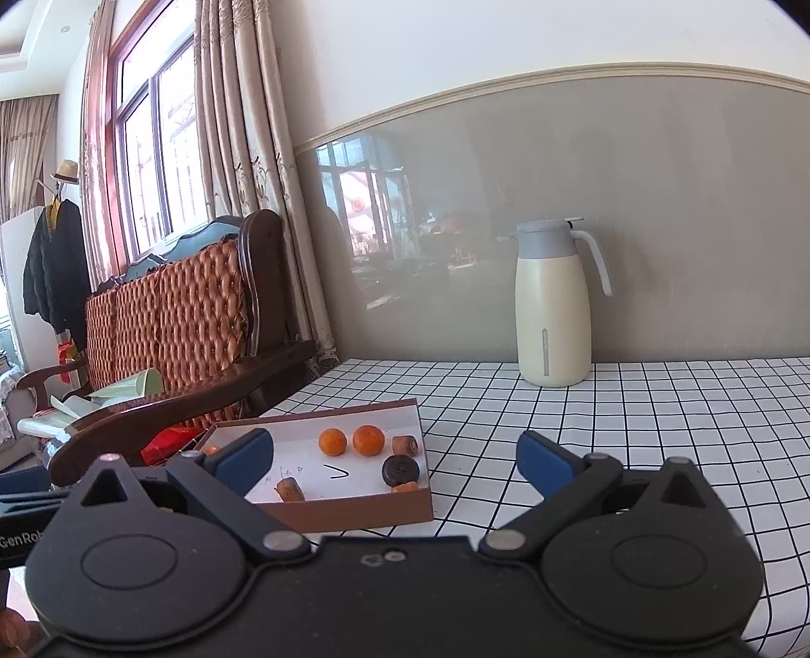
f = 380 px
Operator: Suppose the cream thermos jug is pushed on its left side, camera view. Does it slide toward the larger orange at (x=367, y=439)?
Robot: no
Operator: Of the cream thermos jug or the larger orange at (x=367, y=439), which one would someone be wrong to call the one on the right in this photo?
Robot: the larger orange
